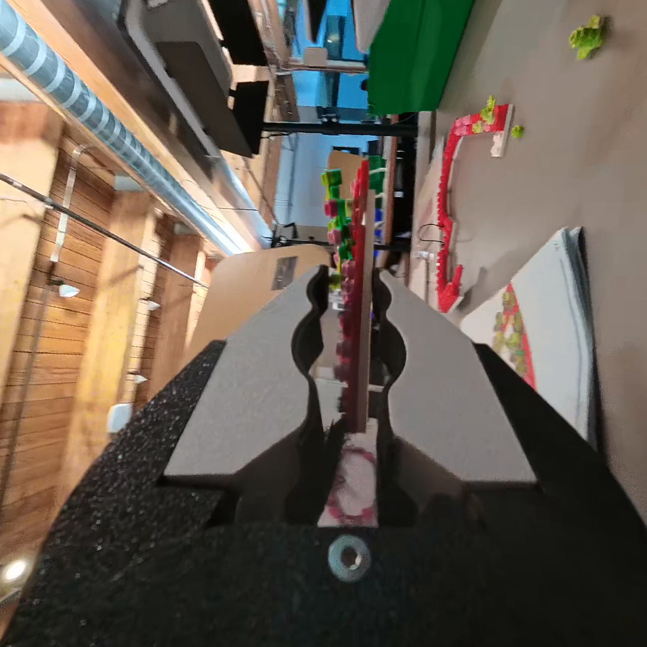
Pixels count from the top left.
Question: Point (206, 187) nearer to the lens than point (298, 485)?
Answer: no

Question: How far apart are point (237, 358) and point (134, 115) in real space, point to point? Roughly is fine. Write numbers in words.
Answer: one hundred forty-nine inches

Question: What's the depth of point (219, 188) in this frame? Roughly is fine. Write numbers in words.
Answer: one hundred seventy-two inches

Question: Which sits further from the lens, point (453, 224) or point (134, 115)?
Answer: point (134, 115)

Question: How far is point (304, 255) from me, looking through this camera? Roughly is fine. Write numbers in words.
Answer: twenty-five inches

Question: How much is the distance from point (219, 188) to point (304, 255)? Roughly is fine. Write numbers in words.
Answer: one hundred sixty-six inches

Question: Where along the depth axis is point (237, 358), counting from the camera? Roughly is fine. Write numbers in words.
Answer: four inches

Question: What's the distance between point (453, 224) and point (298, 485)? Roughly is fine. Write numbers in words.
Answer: fourteen inches

